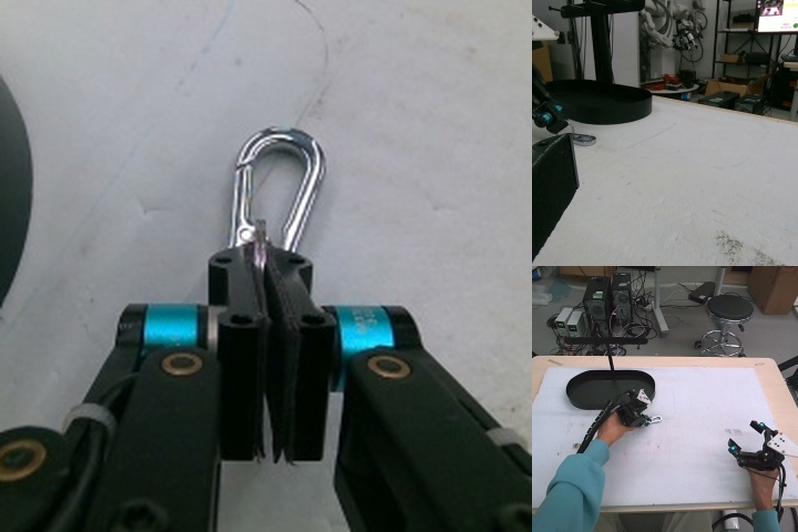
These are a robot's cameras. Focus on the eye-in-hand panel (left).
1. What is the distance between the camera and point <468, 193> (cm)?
Estimated at 13.4 cm.
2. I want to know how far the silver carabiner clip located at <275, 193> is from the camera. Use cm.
The camera is 13.2 cm from the silver carabiner clip located at <275, 193>.
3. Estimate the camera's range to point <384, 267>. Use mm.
It's 127 mm away.
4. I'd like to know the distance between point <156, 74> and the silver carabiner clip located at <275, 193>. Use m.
Straight line: 0.053 m.
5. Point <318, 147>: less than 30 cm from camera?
yes
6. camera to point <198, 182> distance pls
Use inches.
Estimated at 5.2 in.
